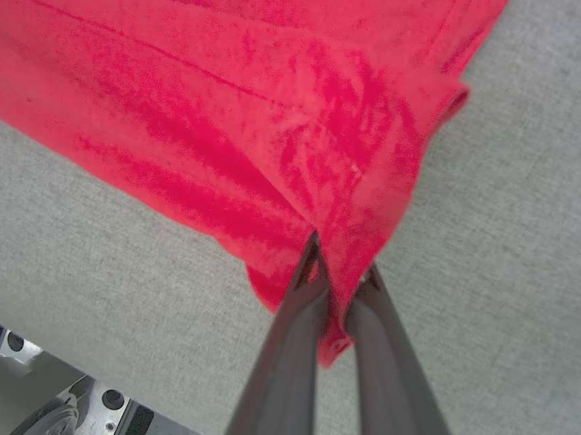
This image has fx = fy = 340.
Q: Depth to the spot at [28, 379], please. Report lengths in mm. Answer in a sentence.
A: It's 366 millimeters away.
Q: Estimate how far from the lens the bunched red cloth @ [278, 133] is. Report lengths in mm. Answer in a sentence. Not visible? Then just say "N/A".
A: The camera is 129 millimeters from the bunched red cloth @ [278, 133].
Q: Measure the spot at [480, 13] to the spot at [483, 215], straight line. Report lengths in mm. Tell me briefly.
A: About 76 millimeters.
